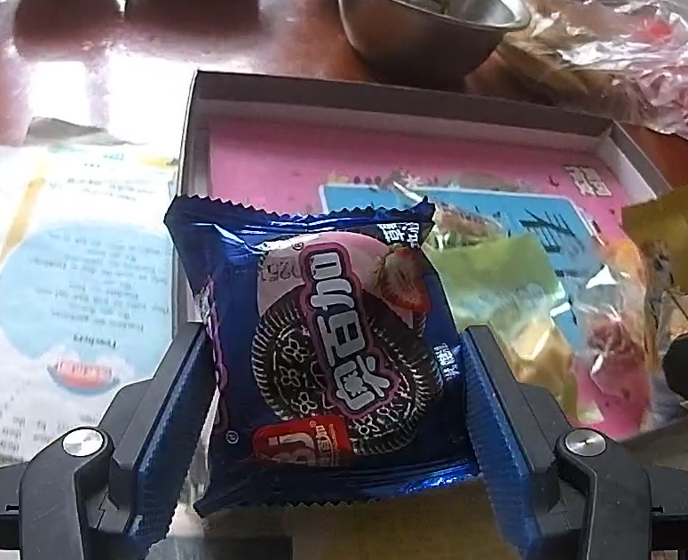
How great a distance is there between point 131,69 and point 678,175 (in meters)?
0.46

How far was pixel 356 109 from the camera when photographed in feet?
1.04

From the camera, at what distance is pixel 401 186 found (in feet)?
0.98

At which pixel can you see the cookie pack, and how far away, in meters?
(330, 350), 0.111 meters

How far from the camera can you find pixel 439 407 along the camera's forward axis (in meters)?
0.12

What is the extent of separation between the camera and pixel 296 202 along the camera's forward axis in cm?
27.1

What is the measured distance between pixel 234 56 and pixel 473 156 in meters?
0.19

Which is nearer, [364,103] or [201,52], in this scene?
[364,103]

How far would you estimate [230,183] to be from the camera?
266 millimetres

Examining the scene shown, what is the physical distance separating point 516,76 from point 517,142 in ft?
0.44

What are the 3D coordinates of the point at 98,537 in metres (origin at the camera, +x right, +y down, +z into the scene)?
(-0.035, 0.039, 0.068)

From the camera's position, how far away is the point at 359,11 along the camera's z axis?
0.37 meters

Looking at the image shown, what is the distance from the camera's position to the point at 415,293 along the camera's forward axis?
0.394 ft

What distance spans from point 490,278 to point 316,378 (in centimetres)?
13.9

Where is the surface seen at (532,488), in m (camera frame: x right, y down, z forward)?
(0.028, 0.033, 0.076)

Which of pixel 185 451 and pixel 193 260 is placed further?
pixel 193 260

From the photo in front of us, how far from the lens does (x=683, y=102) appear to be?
1.365 feet
